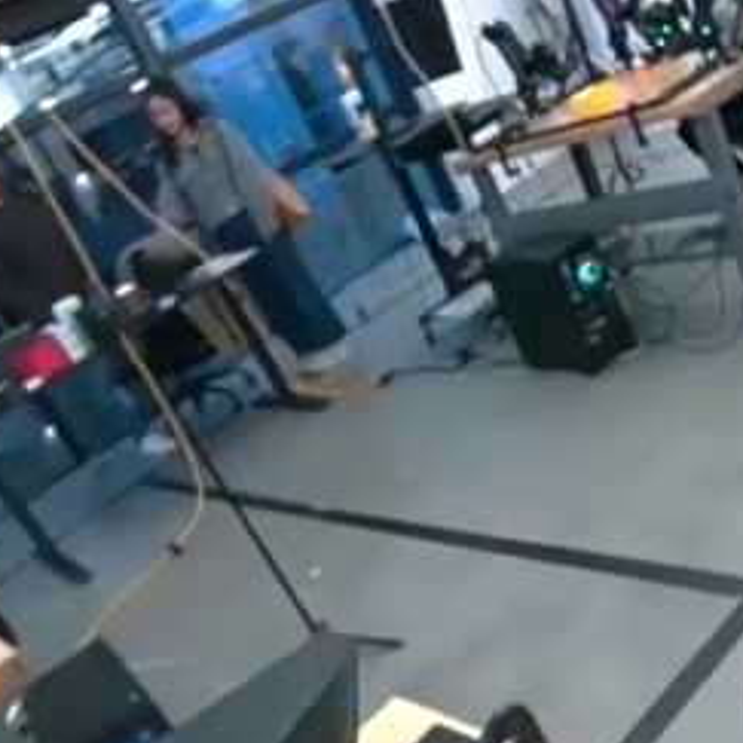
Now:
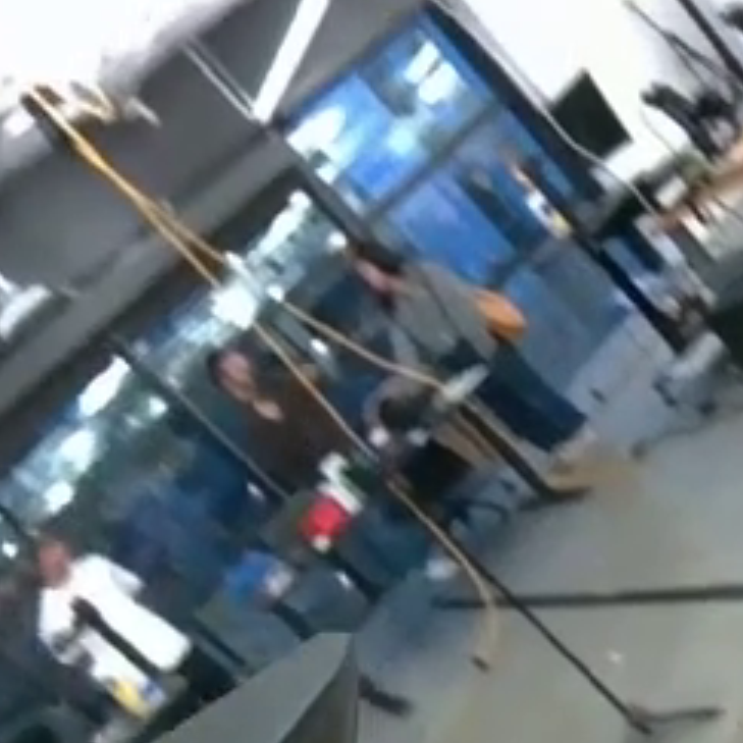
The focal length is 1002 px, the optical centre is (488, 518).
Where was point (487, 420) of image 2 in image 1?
[245, 305]
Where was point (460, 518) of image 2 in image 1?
[192, 398]
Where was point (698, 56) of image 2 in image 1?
[545, 10]
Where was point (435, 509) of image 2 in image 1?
[168, 382]
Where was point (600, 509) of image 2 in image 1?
[335, 424]
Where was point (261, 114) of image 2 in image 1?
out of view
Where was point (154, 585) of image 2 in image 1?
out of view
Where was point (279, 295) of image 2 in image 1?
[50, 106]
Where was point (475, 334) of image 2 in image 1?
[260, 212]
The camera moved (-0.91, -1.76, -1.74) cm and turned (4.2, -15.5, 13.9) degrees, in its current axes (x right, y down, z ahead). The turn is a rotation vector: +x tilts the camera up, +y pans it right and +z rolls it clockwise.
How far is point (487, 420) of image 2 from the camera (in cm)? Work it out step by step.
Match in image 1: (245, 305)
Lens distortion: small
Corrected for the turn = (245, 305) rotated by (-4.2, 15.5, -13.9) degrees = (486, 416)
Shift in y = 416 - 420 = -4 px, too small to triangulate
Estimated depth ≈ 530.9 cm
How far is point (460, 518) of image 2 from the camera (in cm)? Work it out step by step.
Match in image 1: (192, 398)
Lens distortion: small
Corrected for the turn = (192, 398) rotated by (-4.2, 15.5, -13.9) degrees = (459, 514)
Shift in y = 514 - 518 = -4 px, too small to triangulate
Estimated depth ≈ 596.6 cm
